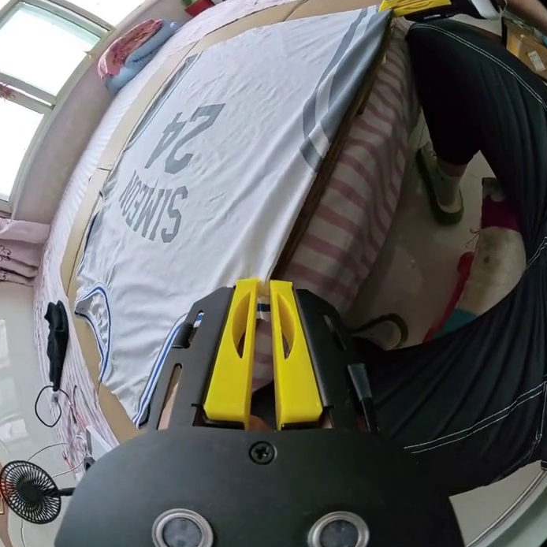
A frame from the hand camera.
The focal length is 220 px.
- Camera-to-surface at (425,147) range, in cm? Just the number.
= 87.1
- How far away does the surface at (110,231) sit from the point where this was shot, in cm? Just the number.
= 55.9
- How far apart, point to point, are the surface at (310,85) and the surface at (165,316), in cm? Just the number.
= 47.6
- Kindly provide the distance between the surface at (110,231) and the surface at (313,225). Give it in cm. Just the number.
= 61.2
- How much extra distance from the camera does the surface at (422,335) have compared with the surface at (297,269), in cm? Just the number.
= 51.6
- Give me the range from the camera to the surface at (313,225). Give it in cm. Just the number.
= 30.0
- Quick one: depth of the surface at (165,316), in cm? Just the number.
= 34.5
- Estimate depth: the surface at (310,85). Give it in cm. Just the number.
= 30.6
